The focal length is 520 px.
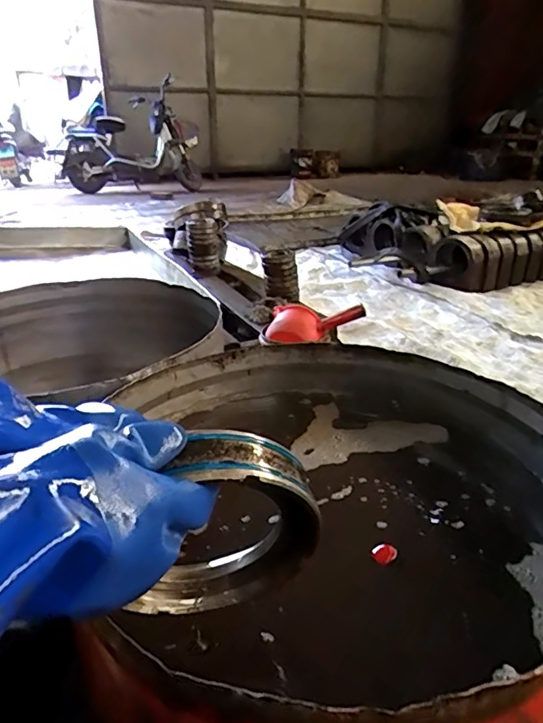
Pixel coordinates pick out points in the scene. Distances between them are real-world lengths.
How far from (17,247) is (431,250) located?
1618mm

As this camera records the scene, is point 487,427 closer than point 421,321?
Yes

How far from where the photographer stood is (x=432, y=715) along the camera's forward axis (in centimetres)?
31.4

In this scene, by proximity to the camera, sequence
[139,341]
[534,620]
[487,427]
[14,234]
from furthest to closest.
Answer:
[14,234] > [139,341] > [487,427] > [534,620]

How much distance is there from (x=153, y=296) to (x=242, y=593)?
0.817m

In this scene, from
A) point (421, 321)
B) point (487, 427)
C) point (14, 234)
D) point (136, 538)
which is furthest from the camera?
point (14, 234)

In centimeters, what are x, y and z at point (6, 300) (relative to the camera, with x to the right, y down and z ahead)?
(-54.9, -12.6, 108.3)

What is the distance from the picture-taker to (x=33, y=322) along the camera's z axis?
1105 mm

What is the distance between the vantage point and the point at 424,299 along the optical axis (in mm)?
1812

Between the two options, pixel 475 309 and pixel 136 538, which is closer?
pixel 136 538

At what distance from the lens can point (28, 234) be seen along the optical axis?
2155mm

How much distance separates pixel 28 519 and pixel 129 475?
0.187 ft

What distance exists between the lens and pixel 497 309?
5.773 feet

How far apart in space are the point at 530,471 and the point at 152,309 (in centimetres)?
80.0

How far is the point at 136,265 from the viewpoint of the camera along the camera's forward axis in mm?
2105

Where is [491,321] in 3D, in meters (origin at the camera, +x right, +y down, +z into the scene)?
(0.717, -0.132, 1.698)

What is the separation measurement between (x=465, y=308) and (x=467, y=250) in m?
0.216

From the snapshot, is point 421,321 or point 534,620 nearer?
point 534,620

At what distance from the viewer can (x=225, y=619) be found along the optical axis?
0.458 m

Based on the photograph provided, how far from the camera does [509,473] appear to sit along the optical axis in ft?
2.230

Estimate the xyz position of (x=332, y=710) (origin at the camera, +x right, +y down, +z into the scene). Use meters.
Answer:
(0.036, 0.206, 0.309)

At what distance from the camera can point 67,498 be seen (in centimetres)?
24.4

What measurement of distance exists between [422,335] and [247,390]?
3.230 feet
